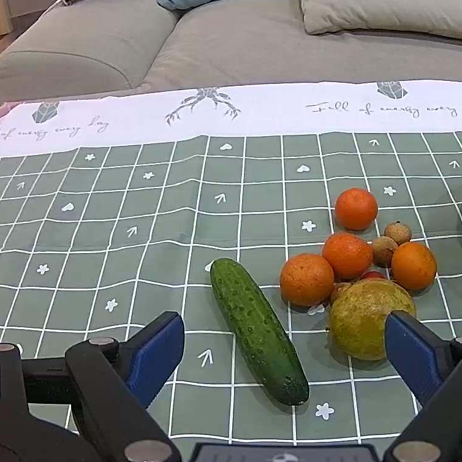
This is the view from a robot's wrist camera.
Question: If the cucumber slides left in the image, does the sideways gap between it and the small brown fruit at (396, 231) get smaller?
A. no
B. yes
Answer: A.

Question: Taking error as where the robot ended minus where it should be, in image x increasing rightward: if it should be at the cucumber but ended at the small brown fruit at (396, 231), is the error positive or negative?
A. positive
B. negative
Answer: A.

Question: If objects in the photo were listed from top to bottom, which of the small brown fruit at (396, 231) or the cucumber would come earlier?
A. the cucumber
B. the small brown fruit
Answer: B.

